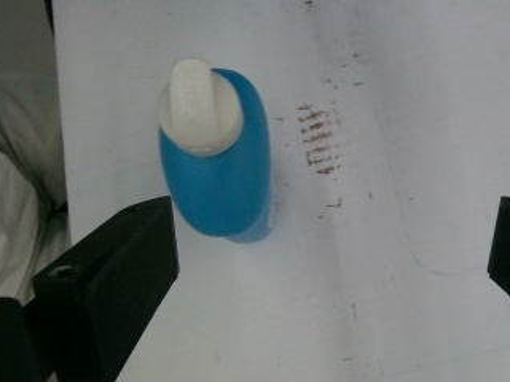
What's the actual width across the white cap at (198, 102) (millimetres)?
32
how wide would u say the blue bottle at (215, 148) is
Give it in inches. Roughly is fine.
2
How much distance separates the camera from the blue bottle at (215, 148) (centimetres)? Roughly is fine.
14
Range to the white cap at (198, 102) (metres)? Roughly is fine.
0.13
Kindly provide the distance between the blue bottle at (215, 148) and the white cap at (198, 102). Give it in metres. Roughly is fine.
0.02
